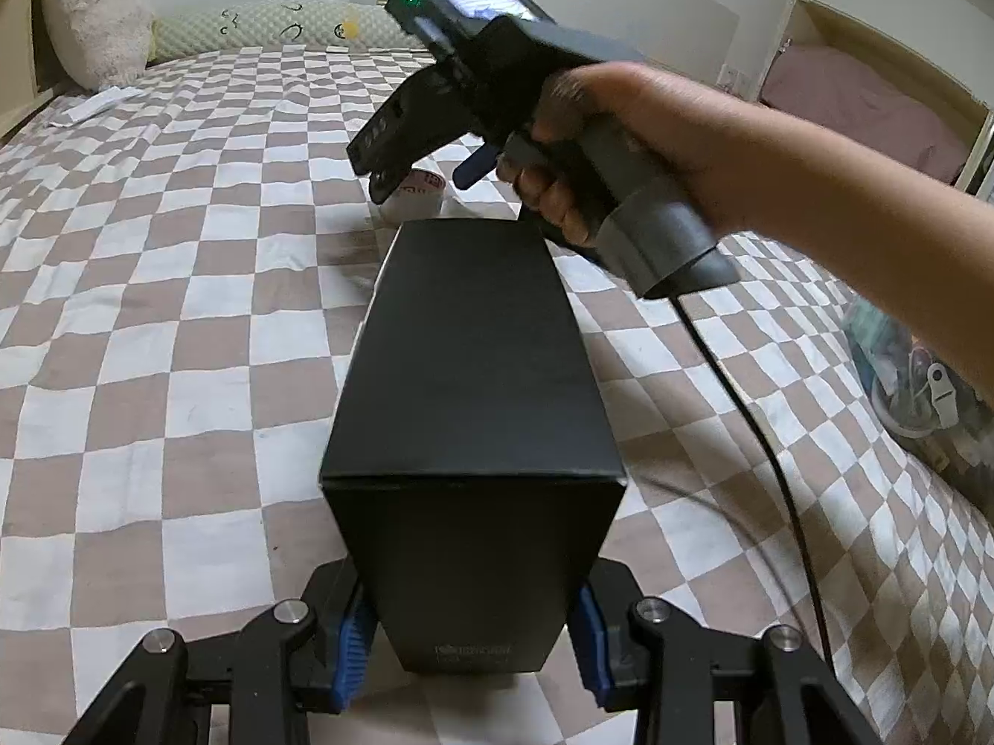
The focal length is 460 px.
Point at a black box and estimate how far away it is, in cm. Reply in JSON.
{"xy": [473, 470], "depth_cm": 5.9}
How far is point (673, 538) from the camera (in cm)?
18.1
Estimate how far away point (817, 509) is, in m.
0.202
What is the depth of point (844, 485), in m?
0.218
